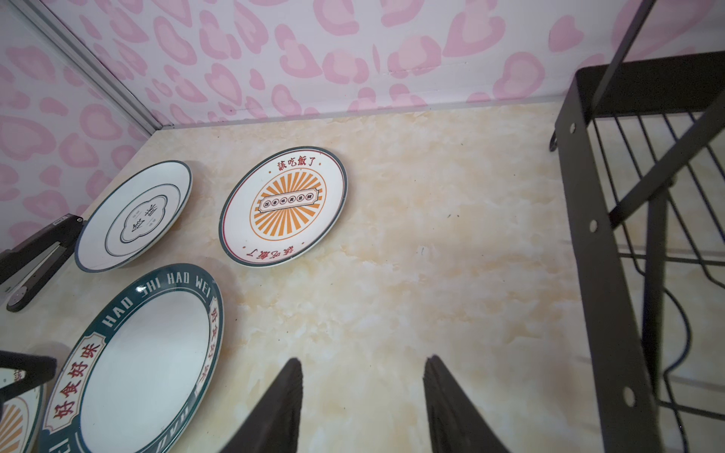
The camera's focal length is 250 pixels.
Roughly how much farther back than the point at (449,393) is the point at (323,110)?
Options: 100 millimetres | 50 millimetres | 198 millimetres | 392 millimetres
392 millimetres
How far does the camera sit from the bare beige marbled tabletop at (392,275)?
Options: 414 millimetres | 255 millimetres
255 millimetres
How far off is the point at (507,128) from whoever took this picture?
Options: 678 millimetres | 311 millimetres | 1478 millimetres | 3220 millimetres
311 millimetres
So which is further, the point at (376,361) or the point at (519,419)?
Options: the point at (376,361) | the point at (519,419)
the point at (376,361)
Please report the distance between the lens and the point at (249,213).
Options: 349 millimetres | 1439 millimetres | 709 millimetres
349 millimetres
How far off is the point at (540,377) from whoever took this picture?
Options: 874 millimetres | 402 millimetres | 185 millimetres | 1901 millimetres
185 millimetres
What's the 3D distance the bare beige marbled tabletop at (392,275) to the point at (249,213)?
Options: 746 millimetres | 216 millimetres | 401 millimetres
216 millimetres
